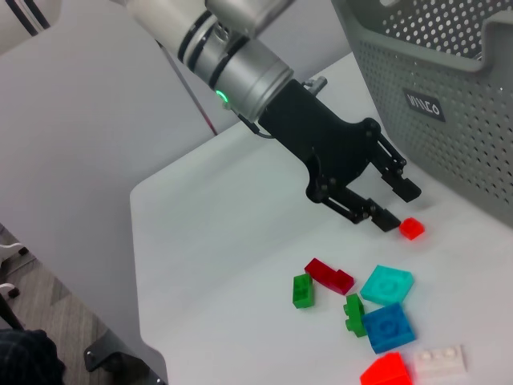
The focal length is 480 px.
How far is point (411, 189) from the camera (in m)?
0.446
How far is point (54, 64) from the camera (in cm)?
73.4
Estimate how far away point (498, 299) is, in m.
0.354
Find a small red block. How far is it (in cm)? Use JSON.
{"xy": [411, 228], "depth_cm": 43.9}
